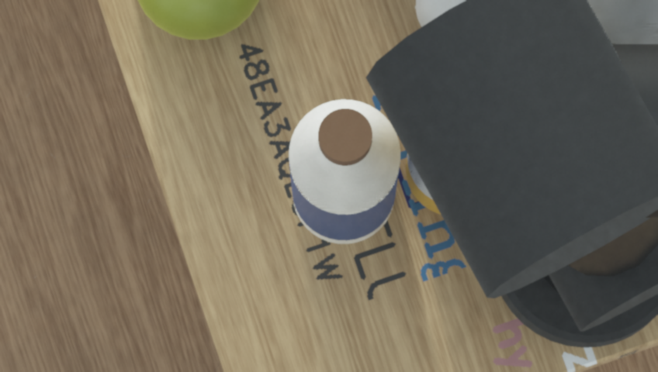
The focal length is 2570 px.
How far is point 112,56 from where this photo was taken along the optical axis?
7.620 feet

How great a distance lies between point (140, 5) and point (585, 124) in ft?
2.294

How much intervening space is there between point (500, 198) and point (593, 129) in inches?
1.64

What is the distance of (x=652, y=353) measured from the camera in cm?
227.6

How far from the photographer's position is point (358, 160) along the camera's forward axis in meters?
1.420

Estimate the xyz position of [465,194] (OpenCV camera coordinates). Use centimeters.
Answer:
(5.0, 0.3, 94.5)

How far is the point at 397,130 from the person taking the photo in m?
0.971

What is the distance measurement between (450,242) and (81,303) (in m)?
0.747

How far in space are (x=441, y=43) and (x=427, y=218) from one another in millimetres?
669

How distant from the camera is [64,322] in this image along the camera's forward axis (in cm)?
228.1

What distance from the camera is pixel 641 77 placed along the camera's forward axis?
3.162 ft

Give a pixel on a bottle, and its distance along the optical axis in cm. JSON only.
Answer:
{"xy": [344, 170], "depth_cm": 144.0}

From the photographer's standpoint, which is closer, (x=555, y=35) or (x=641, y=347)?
(x=555, y=35)

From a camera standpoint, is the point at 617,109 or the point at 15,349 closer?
the point at 617,109

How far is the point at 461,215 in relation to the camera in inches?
37.36

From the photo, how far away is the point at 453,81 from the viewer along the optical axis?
0.938 meters

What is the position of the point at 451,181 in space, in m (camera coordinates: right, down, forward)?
(0.045, -0.002, 0.948)
